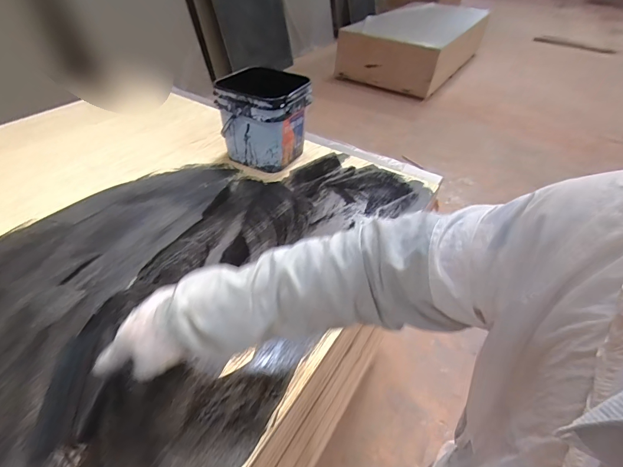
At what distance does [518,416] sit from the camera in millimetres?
284

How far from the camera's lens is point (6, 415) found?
17.92 inches

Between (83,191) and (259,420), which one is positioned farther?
(83,191)

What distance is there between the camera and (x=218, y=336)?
40.4 centimetres

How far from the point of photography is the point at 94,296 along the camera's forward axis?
61.0cm

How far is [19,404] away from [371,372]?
1.266 meters

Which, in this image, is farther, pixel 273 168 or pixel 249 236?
pixel 273 168

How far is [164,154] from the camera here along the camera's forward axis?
0.977 meters

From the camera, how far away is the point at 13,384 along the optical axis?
48.8cm

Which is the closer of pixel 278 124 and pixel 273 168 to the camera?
pixel 278 124

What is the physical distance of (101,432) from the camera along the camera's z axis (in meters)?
0.454

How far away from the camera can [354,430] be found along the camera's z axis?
1350mm

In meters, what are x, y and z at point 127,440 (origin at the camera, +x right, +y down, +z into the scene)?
(-0.236, 0.267, 0.449)

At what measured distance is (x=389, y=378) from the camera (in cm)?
150.3

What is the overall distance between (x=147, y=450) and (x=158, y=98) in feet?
7.513

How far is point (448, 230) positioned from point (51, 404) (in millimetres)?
556

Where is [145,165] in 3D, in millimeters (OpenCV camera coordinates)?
(-446, -181, 938)

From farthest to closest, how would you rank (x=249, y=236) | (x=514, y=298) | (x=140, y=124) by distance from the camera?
(x=140, y=124) > (x=249, y=236) > (x=514, y=298)

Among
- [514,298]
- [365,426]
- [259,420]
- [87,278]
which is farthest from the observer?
[365,426]

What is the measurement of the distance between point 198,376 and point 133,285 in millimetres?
233

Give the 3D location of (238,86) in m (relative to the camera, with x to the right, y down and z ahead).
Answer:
(-0.196, -0.392, 0.931)

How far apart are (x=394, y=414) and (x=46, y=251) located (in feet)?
4.316

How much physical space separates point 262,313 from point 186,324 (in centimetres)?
8.4
